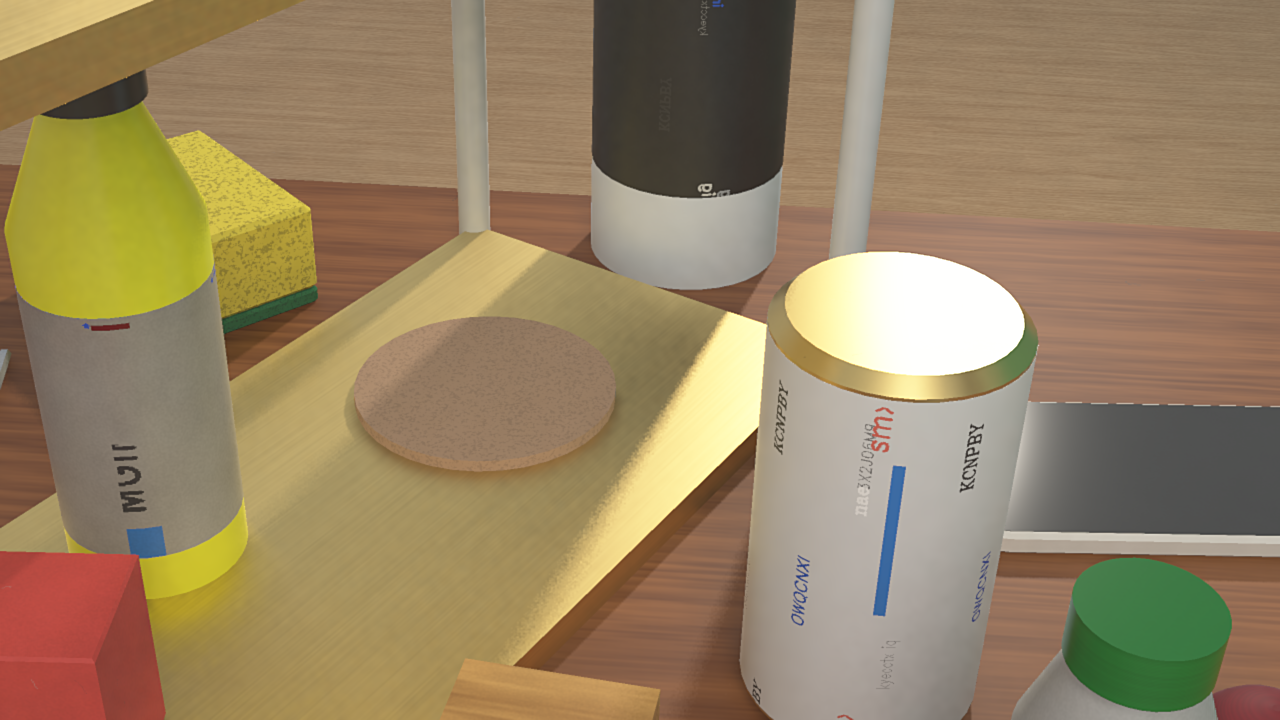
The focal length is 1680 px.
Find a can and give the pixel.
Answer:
(881, 487)

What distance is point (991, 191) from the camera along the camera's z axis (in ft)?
7.778

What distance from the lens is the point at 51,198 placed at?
16.49 inches

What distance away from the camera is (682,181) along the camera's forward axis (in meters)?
0.632

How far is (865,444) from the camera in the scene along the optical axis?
0.394m

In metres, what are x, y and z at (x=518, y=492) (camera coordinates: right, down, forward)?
(-0.038, 0.042, 0.527)

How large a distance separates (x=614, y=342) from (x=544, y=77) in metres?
2.113

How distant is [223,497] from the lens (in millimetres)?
480

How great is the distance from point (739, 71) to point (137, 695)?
0.315 meters

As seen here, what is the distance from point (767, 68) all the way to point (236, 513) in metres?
0.259

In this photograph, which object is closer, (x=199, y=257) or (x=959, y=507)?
(x=959, y=507)

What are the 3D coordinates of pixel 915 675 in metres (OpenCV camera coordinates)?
(0.071, 0.081, 0.432)

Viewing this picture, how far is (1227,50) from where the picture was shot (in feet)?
9.312

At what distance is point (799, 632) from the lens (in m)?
0.433

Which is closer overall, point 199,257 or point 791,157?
point 199,257

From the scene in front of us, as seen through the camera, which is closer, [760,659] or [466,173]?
[760,659]

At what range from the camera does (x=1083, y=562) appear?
52.3 cm

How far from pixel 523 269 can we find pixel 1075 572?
24.1cm
